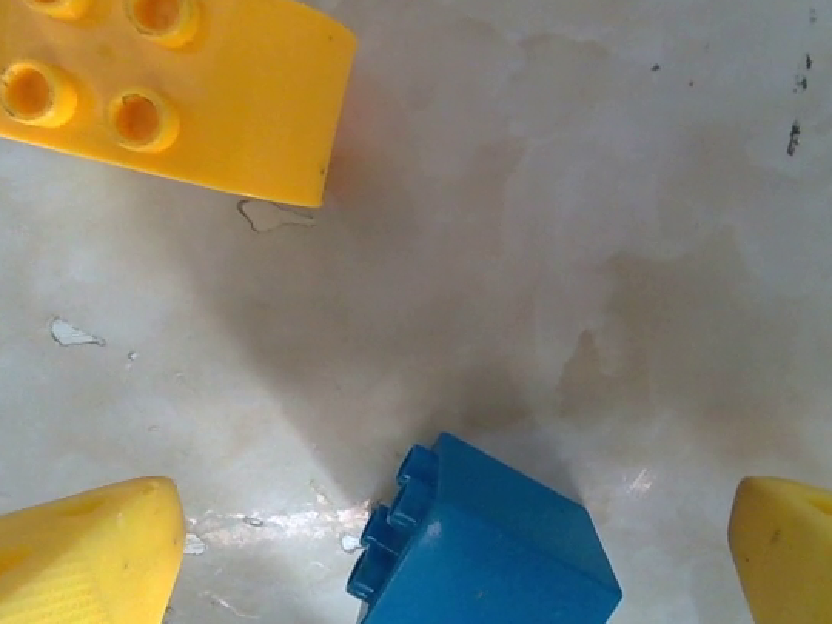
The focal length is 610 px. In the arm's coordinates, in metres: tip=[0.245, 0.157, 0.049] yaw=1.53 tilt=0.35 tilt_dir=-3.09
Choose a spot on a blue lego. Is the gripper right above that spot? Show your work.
Blue lego: pixel (479, 556)
Spot straight below the gripper: (463, 416)
Gap right in the picture ≈ 0.004 m
Gap up in the picture ≈ -0.015 m
Picture right, in the arm's axes = (cos(yaw), sin(yaw)) = (cos(1.53), sin(1.53)) = (0.041, 0.999)
Picture up, in the arm's axes = (-sin(yaw), cos(yaw)) = (-0.999, 0.041)
Move = gap right × picture right + gap up × picture up = 0.004 × (0.041, 0.999) + (-0.015) × (-0.999, 0.041) = (0.015, 0.003) m
New position = tip + move = (0.245, 0.157) + (0.015, 0.003) = (0.260, 0.160) m
Distance to move = √(0.015² + 0.003²) = 0.015 m
Lined up (within 0.02 m)? 0.015 < 0.02, so yes
